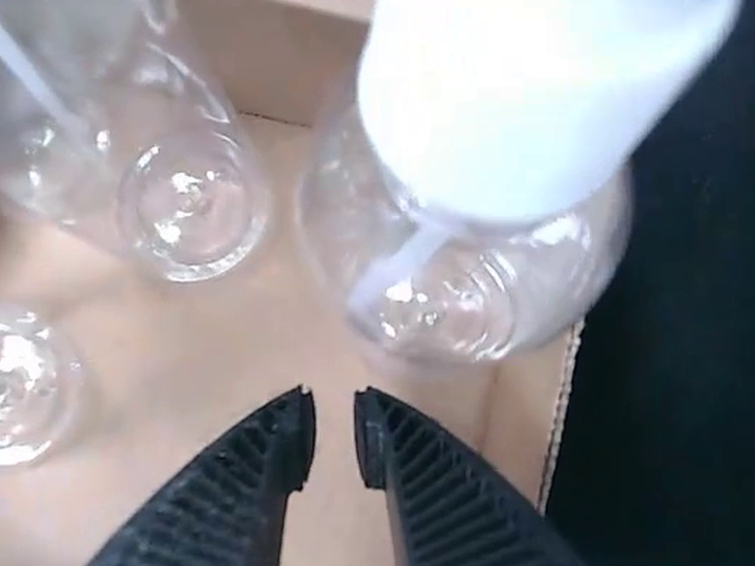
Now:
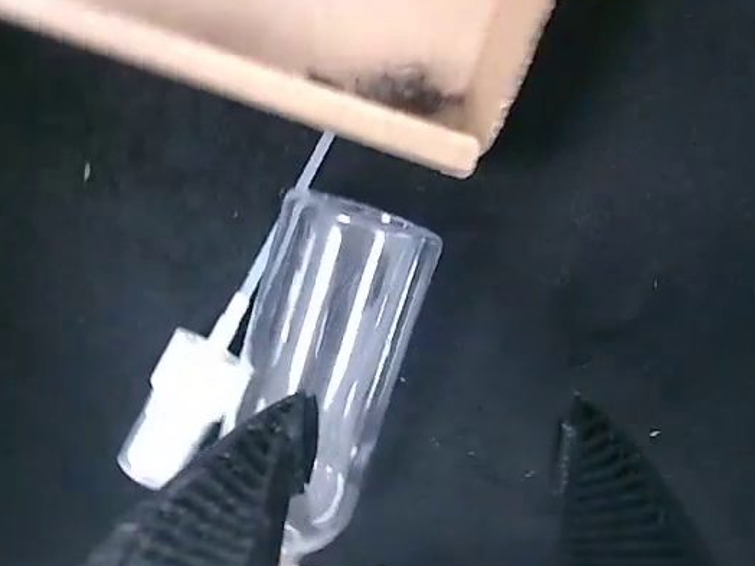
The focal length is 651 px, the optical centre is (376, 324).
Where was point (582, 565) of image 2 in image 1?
on the gripper
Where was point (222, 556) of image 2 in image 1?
on the gripper
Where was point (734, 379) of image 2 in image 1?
out of view
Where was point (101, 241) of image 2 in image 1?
out of view
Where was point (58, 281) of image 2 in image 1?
out of view
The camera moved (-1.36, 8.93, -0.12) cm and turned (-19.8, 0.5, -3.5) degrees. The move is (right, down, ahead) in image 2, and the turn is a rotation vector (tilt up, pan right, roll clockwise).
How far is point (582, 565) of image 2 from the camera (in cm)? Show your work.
Same point in image 1: it moves with the camera, so can't triangulate
Depth ≈ 8.8 cm
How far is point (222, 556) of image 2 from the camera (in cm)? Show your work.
Same point in image 1: it moves with the camera, so can't triangulate
Depth ≈ 9.1 cm
